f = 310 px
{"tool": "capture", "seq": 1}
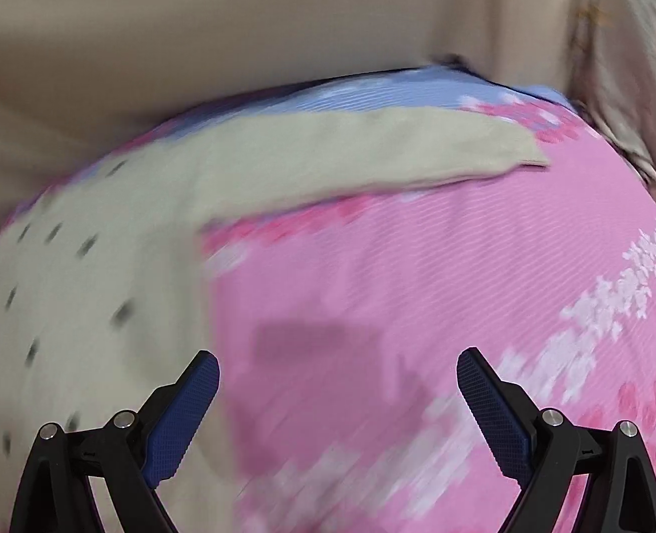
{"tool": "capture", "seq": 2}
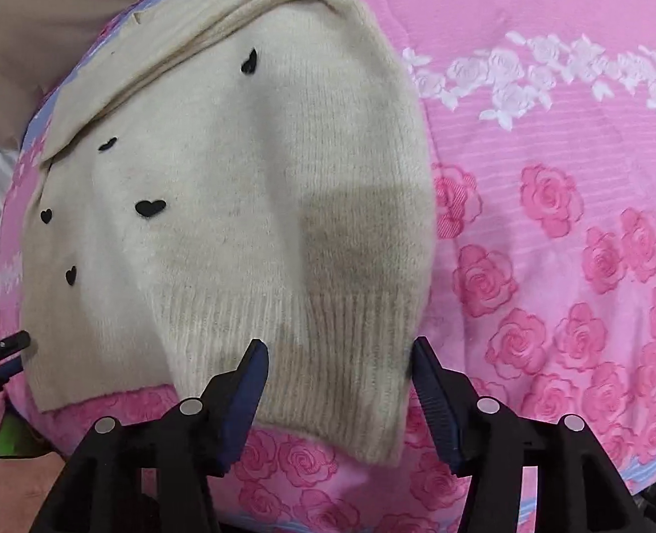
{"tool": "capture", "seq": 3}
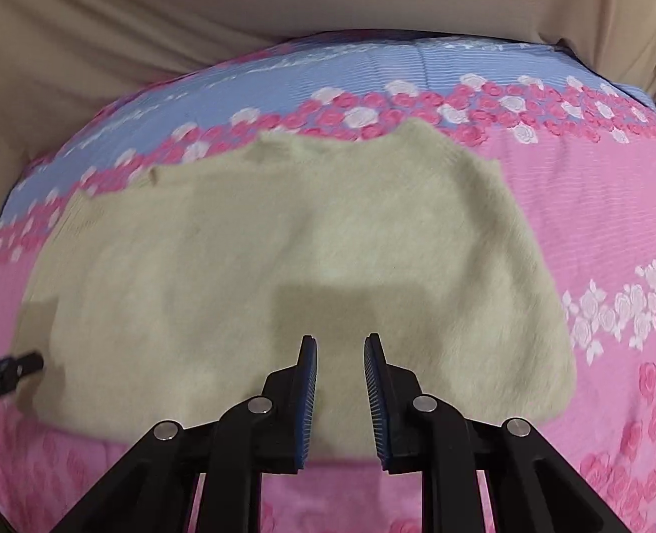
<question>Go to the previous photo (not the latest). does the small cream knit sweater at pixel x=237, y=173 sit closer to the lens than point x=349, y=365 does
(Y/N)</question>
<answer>N</answer>
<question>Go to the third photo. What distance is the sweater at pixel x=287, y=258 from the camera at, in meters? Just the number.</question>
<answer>0.202</answer>
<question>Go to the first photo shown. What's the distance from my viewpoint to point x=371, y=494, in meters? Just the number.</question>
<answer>0.159</answer>
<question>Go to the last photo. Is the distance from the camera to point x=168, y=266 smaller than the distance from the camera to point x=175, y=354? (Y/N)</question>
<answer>N</answer>
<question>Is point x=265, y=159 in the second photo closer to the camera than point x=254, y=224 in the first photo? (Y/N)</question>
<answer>Y</answer>
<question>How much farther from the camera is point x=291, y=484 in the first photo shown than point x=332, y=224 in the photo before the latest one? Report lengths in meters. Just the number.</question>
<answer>0.040</answer>
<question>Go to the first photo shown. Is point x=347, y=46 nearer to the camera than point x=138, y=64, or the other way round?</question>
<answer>point x=138, y=64</answer>
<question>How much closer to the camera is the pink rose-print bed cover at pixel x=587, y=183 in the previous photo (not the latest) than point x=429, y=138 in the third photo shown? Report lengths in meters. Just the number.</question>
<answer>0.119</answer>
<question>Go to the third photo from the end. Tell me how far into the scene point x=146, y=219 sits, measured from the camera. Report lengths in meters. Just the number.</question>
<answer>0.293</answer>
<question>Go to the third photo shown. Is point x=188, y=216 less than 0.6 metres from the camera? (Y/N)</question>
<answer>Y</answer>
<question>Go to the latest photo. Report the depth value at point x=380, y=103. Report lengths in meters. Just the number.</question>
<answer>0.317</answer>
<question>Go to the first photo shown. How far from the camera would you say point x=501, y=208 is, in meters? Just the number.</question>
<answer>0.280</answer>
